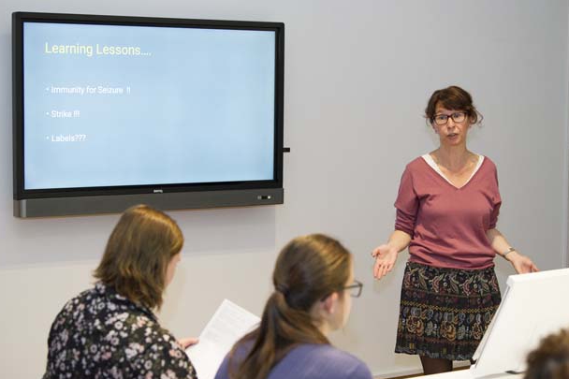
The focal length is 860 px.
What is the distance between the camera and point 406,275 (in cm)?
362

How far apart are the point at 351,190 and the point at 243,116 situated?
0.81 m

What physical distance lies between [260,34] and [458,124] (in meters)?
1.32

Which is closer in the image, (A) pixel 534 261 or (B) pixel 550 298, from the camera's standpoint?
(B) pixel 550 298

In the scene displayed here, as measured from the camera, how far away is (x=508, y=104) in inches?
205

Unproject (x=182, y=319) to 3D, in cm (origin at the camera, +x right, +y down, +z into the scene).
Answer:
(-52, 67, 445)

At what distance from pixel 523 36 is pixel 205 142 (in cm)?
217

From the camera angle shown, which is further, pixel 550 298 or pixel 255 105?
pixel 255 105

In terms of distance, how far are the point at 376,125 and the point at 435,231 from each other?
141 cm

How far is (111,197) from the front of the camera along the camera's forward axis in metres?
4.09

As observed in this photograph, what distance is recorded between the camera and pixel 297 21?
180 inches

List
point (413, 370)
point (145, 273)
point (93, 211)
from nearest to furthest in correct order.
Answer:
1. point (145, 273)
2. point (93, 211)
3. point (413, 370)

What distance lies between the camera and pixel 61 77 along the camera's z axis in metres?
3.97

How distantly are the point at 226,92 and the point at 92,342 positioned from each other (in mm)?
2311

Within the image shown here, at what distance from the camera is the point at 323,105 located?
15.3ft

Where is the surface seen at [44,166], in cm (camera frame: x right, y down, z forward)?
(-110, -11, 397)

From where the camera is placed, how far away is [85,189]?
4.06m

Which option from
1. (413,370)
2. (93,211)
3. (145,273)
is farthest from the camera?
(413,370)

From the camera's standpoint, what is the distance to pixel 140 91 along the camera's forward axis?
13.6ft

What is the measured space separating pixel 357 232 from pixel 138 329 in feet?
9.00

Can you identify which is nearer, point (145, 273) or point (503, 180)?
point (145, 273)

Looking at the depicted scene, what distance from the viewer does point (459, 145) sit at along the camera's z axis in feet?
11.7

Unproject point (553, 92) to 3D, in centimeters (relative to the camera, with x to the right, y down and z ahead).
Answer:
(166, -60, 533)
